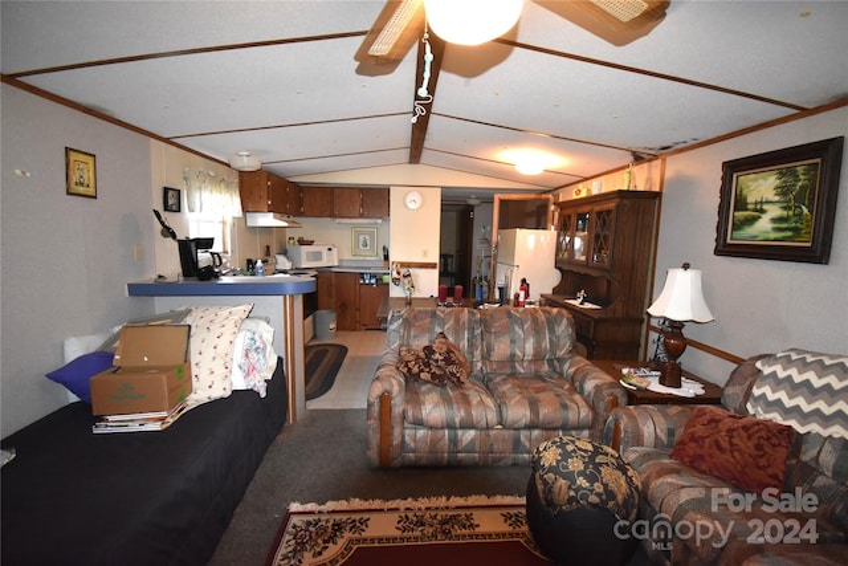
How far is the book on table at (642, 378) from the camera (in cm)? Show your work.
Opposite edges: (621, 378), (658, 378)
Real size ≈ 23.5 cm
Size in the image = 658 - 621 = 37 px
Focal length ≈ 370 px
Depth = focal length × real size / size in the image = 370 × 23.5 / 37 = 235.0 cm
